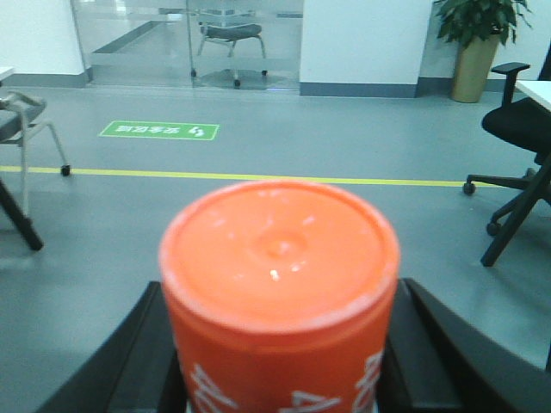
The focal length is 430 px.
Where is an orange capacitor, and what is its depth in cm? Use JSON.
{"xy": [279, 283], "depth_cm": 7.5}
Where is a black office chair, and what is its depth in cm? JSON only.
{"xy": [516, 138], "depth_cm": 167.8}
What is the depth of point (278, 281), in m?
0.075
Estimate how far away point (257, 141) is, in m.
2.859
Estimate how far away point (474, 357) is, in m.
0.074
